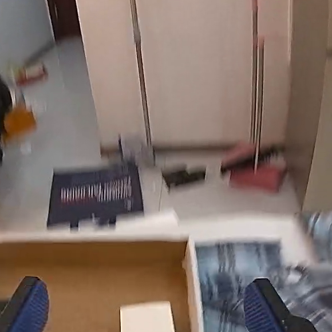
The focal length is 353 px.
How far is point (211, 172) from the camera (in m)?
1.637
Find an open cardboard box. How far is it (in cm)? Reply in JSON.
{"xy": [193, 302], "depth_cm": 28.4}
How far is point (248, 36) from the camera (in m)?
1.362
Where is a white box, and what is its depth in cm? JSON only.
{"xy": [149, 327], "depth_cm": 27.9}
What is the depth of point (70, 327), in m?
0.306
